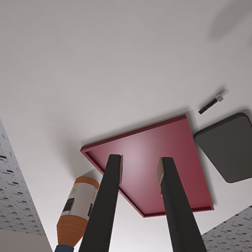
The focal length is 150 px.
(1) From where this photo was taken, how far away is the surface at (192, 188)?
Solution: 0.316 m
(2) For the surface at (251, 198) and the bottle near (76, 213), whose distance to the camera is larger?
Solution: the surface at (251, 198)
(3) How far is the phone near (233, 148) from where the picture was taken?
Solution: 0.227 m
(4) The bolt near (211, 103) is how far from the camera?
Solution: 0.188 m
(5) What's the depth of the surface at (94, 36) in this frame?
Solution: 0.163 m
(6) Of the two, the tray near (146, 162) and the surface at (130, 230), which one is farther back?
Solution: the surface at (130, 230)
(7) How far would I have to move to get from the phone near (233, 148) to the bottle near (76, 213) in a straight line?
Solution: 0.293 m
(8) Can you tell me which is farther away, the surface at (240, 4) or the surface at (96, 190)?
Solution: the surface at (96, 190)
